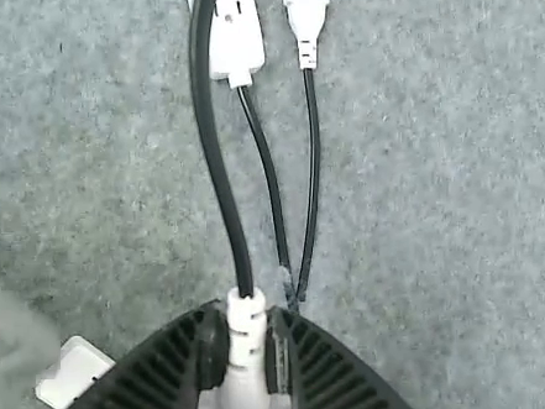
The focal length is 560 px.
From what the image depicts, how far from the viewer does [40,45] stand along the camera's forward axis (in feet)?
0.912

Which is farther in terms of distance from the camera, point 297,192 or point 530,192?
point 530,192

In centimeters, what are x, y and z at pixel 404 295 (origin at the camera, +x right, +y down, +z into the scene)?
(8.0, 5.5, 33.1)

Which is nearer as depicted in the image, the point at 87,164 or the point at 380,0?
the point at 87,164

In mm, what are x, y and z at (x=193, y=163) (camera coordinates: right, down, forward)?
(-42, -21, 297)

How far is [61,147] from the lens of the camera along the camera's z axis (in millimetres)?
279

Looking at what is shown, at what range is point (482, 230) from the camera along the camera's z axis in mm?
347

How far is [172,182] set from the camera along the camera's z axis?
29.3 cm

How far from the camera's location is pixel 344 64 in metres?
0.323

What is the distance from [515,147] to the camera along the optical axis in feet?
1.167

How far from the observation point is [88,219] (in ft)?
0.923

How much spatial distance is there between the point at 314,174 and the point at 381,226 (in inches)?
2.10

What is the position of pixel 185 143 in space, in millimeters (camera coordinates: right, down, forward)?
(-45, -32, 296)

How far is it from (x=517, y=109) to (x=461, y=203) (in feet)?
0.238

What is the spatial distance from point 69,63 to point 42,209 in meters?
0.073

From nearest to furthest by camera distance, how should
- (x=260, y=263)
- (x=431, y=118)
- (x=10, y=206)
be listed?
(x=10, y=206) < (x=260, y=263) < (x=431, y=118)

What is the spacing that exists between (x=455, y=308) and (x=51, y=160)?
0.245m

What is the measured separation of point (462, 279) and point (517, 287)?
0.136ft

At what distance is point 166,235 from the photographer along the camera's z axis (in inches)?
11.48

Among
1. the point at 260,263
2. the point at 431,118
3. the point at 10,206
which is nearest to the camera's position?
the point at 10,206

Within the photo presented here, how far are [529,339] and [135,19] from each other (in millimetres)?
305

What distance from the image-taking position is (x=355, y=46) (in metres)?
0.325

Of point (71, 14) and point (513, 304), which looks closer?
point (71, 14)
